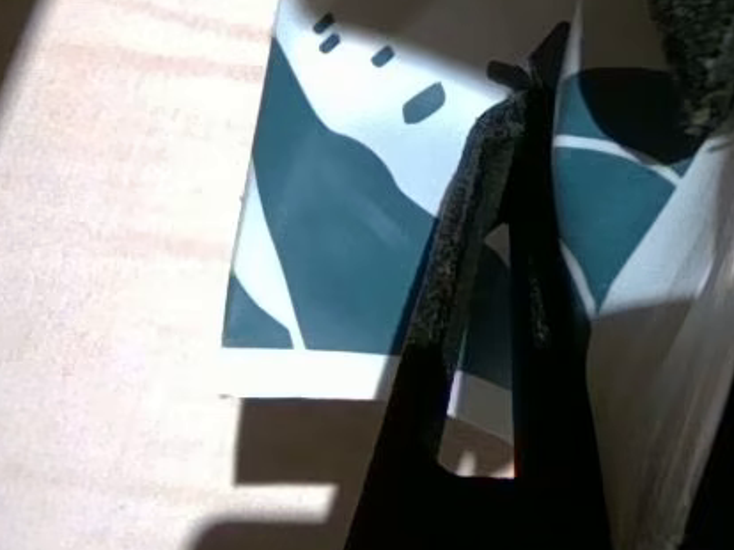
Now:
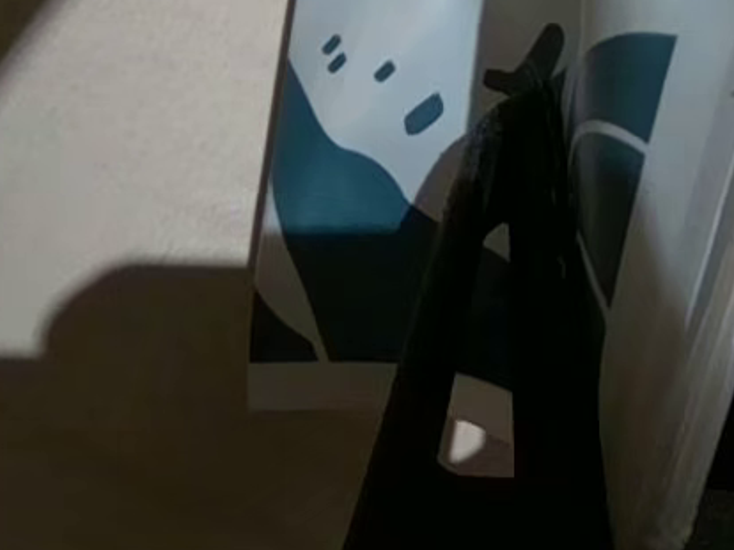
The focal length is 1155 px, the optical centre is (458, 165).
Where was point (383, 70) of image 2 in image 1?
moved
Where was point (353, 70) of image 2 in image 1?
moved
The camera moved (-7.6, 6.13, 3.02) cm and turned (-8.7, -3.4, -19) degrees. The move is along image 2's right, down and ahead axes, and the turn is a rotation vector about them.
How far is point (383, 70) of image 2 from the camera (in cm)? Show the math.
Match in image 1: it moved, so can't triangulate
Depth by eye ~ 14.2 cm
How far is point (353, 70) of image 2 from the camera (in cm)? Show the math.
Match in image 1: it moved, so can't triangulate
Depth by eye ~ 14.4 cm
